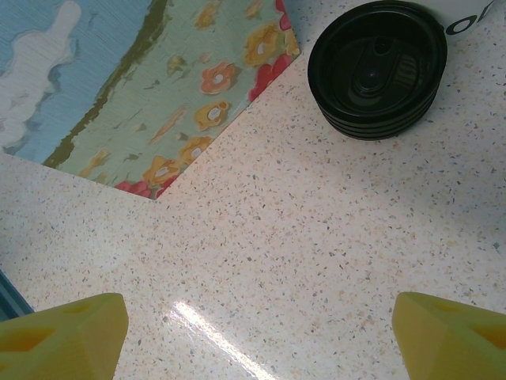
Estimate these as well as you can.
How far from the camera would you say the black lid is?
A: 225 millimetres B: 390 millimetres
A: 225 millimetres
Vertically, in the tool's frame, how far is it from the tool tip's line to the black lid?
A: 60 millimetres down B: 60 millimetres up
B: 60 millimetres up
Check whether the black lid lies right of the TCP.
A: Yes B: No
A: Yes
